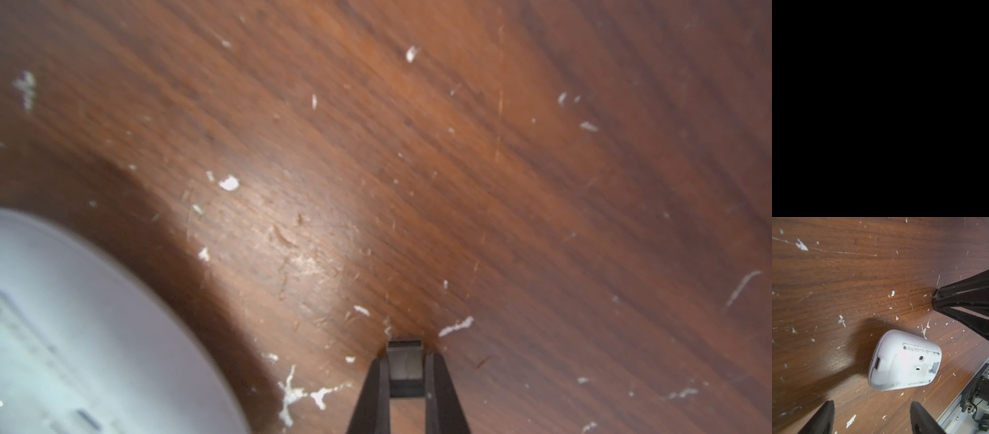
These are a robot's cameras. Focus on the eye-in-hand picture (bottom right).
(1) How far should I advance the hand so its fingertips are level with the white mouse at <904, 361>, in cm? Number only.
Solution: 2.9
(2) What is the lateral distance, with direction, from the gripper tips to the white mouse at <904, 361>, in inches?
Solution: right 1.2
